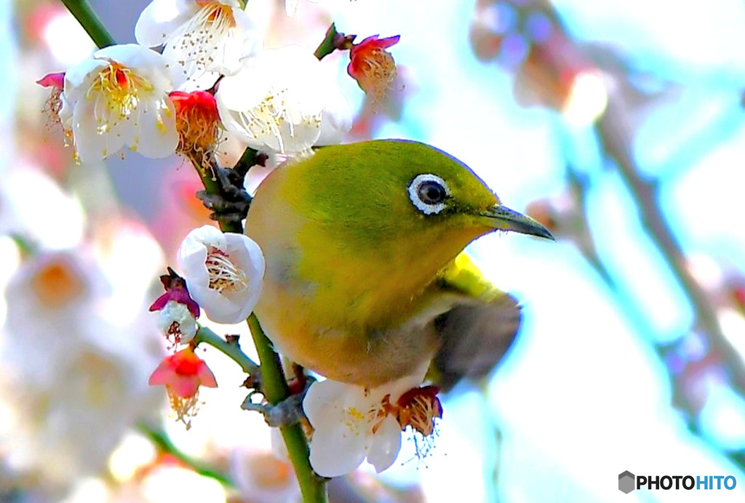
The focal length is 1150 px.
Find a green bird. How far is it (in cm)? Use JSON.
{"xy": [382, 264], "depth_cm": 23.1}
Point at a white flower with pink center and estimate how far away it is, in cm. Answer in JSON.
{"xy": [121, 103], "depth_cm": 19.4}
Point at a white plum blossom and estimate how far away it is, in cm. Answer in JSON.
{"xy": [284, 103], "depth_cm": 20.6}
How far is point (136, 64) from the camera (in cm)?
18.6
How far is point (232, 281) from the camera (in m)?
0.191
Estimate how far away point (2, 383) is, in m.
0.306
